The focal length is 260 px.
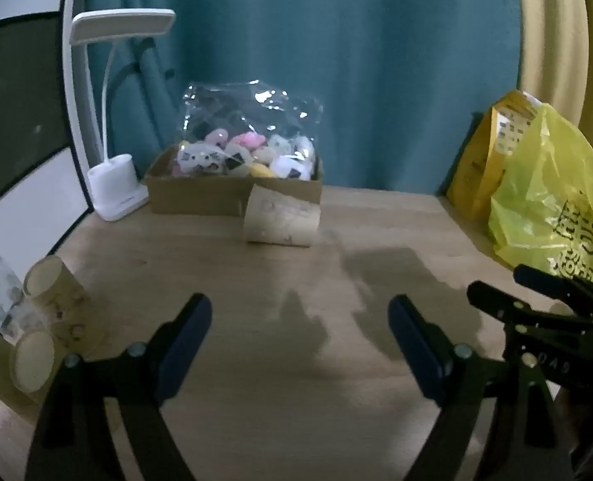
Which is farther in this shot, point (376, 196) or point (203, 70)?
point (376, 196)

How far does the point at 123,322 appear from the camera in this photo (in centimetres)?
21.0

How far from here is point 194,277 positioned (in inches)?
10.62

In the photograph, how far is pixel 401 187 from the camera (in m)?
0.46

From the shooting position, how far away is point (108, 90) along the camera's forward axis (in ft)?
0.93

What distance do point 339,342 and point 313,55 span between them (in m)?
0.39

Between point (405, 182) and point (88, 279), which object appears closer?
point (88, 279)

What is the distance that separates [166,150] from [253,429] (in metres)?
0.42

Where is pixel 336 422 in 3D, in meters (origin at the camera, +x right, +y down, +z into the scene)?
(0.030, 0.142, 0.161)

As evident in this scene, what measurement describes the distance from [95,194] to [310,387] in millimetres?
428

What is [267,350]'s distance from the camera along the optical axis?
0.21 m

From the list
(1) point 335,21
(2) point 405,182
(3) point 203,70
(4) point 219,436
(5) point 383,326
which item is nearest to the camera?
(4) point 219,436

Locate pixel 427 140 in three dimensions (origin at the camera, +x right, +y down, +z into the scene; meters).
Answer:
(0.230, -0.175, 0.385)

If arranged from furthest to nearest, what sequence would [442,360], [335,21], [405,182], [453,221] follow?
[405,182] > [453,221] > [335,21] > [442,360]

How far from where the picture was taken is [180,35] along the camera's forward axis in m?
0.28

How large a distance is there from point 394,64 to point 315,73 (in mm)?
133

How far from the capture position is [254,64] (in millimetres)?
320

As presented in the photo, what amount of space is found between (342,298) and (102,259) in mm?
310

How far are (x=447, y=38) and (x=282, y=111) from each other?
30.5 cm

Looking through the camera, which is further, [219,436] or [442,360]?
[219,436]

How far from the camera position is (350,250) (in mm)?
324

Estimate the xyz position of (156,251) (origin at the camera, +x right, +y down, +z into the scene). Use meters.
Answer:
(-0.180, 0.015, 0.296)

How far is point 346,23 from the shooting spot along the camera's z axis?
0.28m
